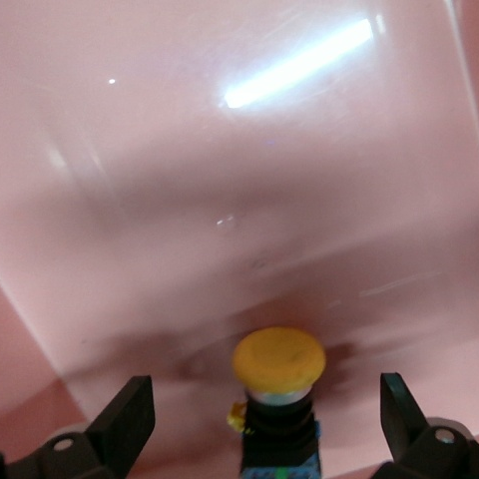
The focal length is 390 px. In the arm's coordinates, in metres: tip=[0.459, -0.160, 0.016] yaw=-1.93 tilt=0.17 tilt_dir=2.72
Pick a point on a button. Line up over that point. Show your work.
Button: at (278, 400)
Spot straight below the gripper: (267, 381)
Offset right in the image ≈ 0.004 m
Offset up in the image ≈ -0.009 m
Image right, in the arm's axes = (cos(yaw), sin(yaw)) = (cos(-1.93), sin(-1.93)) = (-0.352, -0.936)
Image up, in the arm's axes = (-sin(yaw), cos(yaw)) = (0.936, -0.352)
Move = offset right × image right + offset up × image up = 0.004 × (-0.352, -0.936) + (-0.009) × (0.936, -0.352) = (-0.010, -0.001) m
Target = tip + move = (0.459, -0.160) + (-0.010, -0.001) = (0.449, -0.161) m
Distance to move = √((-0.010)² + (-0.001)²) = 0.010 m
Already lined up (within 0.02 m)? 0.010 < 0.02, so yes
